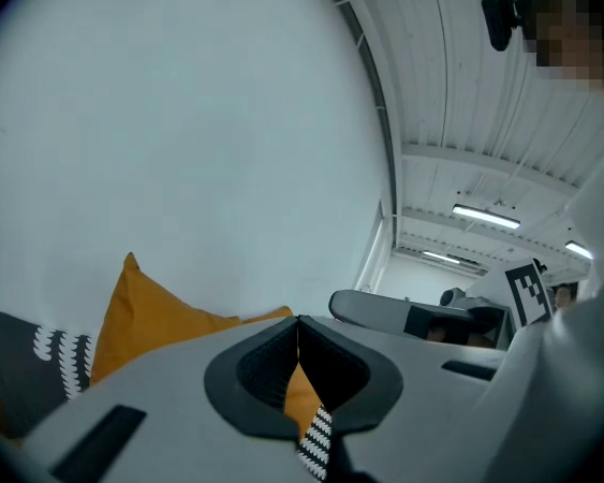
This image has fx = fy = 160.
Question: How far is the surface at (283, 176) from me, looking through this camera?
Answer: approximately 59.3 centimetres

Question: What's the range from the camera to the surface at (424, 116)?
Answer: approximately 119.5 centimetres

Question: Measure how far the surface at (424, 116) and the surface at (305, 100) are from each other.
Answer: approximately 159.5 centimetres

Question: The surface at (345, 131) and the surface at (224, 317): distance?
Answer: approximately 123.6 centimetres

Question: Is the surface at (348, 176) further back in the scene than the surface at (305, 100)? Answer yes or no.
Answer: yes

